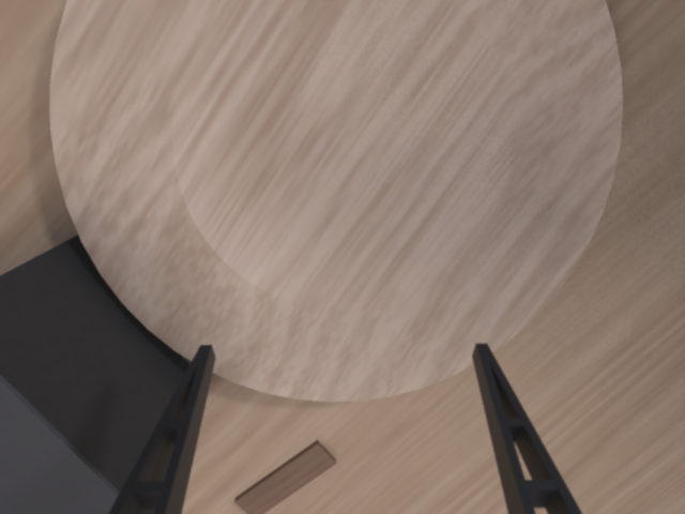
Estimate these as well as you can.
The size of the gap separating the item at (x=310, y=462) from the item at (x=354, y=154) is 4.5 cm.
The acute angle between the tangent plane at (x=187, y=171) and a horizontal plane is 0°.
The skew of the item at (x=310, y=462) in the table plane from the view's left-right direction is 37°.
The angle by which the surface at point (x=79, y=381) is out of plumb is 0°.
